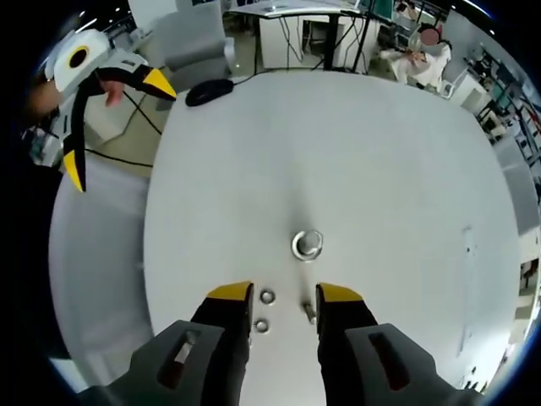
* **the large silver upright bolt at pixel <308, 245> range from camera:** 154 mm
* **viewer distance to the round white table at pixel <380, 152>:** 261 mm
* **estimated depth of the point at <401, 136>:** 274 mm
